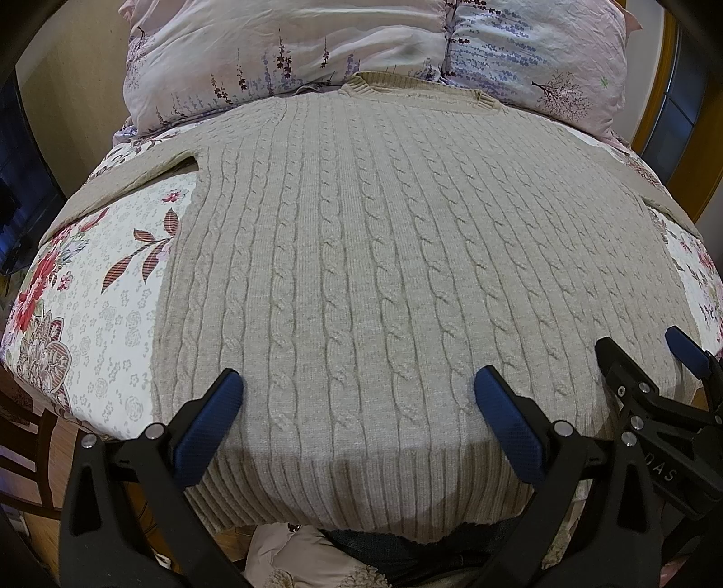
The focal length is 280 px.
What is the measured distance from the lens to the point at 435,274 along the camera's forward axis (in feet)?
0.45

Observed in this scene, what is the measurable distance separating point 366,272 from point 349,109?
0.801ft

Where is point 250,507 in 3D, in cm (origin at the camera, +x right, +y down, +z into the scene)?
(-4.6, 8.8, 8.4)

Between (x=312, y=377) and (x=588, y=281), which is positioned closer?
(x=312, y=377)

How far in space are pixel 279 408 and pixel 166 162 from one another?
25.6cm

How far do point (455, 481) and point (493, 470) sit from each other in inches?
0.66

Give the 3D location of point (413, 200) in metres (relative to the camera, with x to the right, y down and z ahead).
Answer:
(0.034, -0.062, 0.170)

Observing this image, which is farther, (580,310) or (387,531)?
(580,310)

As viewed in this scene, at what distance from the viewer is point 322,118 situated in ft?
0.84

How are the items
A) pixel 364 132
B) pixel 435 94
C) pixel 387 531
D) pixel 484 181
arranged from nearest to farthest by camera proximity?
pixel 387 531
pixel 484 181
pixel 364 132
pixel 435 94

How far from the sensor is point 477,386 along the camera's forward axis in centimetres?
10.3

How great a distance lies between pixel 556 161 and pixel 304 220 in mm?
283

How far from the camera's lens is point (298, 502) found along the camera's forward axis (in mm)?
86

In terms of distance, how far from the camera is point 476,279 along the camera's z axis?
134 mm

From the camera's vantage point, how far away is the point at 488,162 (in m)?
0.20

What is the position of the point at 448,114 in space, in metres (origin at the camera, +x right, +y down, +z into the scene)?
(0.108, -0.219, 0.273)

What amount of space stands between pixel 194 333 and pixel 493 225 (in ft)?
0.60

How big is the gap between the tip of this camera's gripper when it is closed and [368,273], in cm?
4.6

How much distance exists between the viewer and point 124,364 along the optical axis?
0.11 m

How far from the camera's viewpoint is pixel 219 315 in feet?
0.41

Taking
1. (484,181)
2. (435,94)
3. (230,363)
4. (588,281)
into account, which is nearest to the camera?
(230,363)

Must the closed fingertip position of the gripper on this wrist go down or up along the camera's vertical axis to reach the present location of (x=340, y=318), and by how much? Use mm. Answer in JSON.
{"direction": "up", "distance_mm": 25}

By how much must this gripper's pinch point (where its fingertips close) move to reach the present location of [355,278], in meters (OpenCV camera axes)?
(-0.002, -0.043, 0.006)

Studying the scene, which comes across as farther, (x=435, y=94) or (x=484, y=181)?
(x=435, y=94)

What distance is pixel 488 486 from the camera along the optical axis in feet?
0.28

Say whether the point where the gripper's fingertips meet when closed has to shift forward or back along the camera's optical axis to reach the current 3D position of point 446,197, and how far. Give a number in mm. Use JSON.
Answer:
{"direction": "forward", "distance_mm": 43}

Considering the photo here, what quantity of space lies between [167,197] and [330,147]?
0.15m
